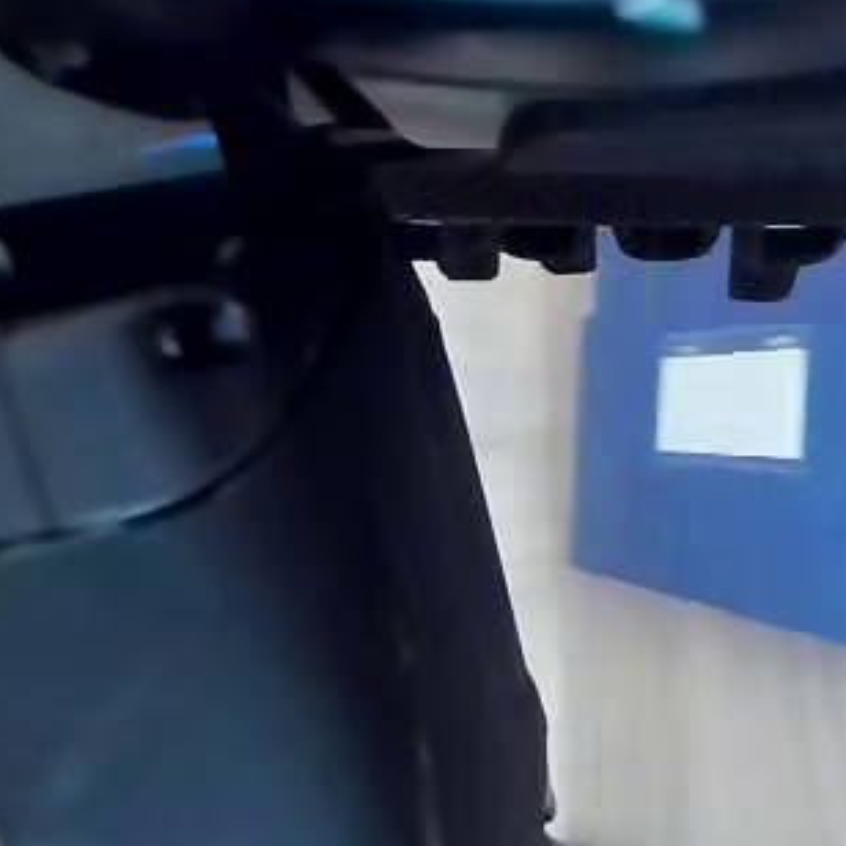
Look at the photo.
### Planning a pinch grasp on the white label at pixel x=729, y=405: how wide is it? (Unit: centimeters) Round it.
4 cm

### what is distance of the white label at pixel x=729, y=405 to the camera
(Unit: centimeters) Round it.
32 cm

